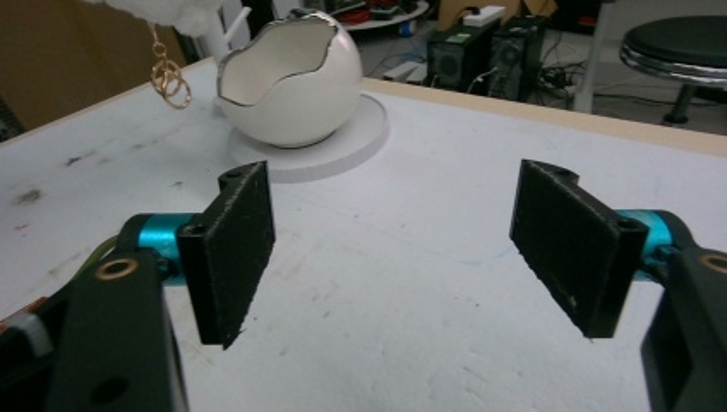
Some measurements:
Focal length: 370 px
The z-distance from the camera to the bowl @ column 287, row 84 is 11 in.
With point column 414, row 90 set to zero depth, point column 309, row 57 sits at -4 in.
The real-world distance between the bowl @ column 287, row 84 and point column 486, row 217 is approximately 7 in.
